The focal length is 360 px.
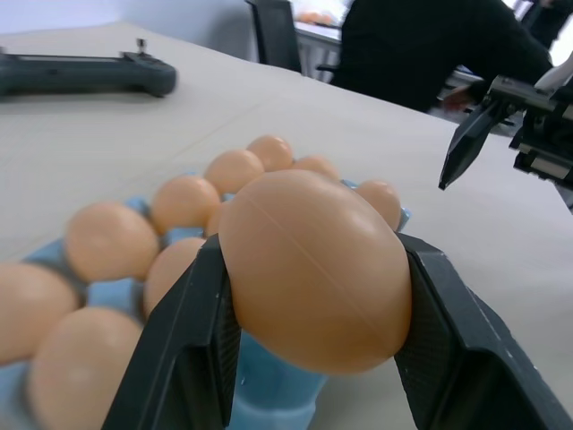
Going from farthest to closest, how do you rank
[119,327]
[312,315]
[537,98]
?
1. [537,98]
2. [119,327]
3. [312,315]

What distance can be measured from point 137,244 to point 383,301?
0.143 metres

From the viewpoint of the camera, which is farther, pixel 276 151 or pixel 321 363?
pixel 276 151

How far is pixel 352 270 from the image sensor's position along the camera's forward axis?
0.069 m

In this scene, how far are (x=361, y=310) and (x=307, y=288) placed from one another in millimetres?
11

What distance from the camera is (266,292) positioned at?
2.80 inches

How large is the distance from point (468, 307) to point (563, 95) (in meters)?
0.183

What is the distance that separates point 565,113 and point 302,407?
19.6cm

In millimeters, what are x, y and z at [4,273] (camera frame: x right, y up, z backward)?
(-118, -24, -146)

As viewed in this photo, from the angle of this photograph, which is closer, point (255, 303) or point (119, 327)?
point (255, 303)

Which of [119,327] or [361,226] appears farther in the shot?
[119,327]

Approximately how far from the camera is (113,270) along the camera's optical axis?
0.549 ft

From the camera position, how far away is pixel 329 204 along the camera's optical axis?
0.074 meters

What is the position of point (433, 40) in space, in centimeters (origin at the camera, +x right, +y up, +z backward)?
(37.5, 45.0, -88.7)

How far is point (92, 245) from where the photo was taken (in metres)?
0.167

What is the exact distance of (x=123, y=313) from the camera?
0.145 m

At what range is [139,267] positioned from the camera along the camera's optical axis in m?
0.174

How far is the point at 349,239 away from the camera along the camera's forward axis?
0.232 ft

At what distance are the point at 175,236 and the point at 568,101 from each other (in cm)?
22.1

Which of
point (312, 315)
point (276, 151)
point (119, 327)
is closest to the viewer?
point (312, 315)

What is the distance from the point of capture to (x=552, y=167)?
196 mm

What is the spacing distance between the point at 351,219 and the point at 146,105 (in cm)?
43.8

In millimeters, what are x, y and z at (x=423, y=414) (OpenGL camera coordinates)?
(27, -38, -67)
